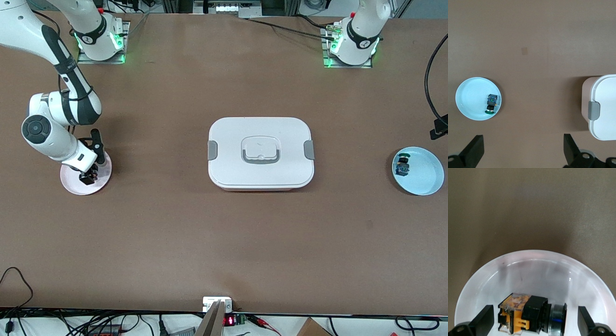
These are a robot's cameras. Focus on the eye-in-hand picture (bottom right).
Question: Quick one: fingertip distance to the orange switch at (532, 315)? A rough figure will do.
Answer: The fingertips are 0.03 m from the orange switch at (532, 315).

